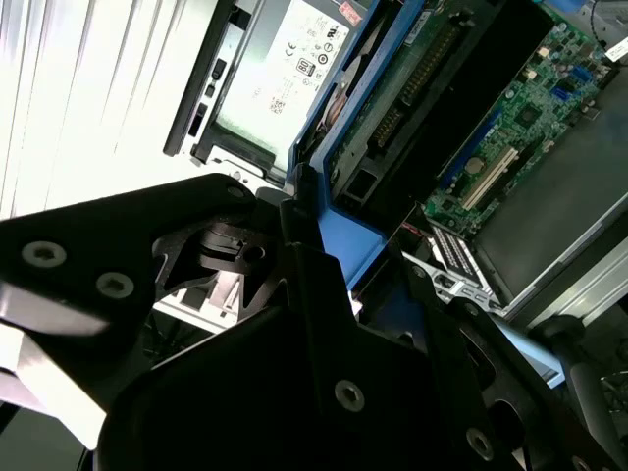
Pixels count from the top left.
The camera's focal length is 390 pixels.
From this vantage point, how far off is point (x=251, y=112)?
About 288 millimeters

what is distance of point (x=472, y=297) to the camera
About 350 millimeters

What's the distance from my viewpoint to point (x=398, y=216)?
About 132 millimeters

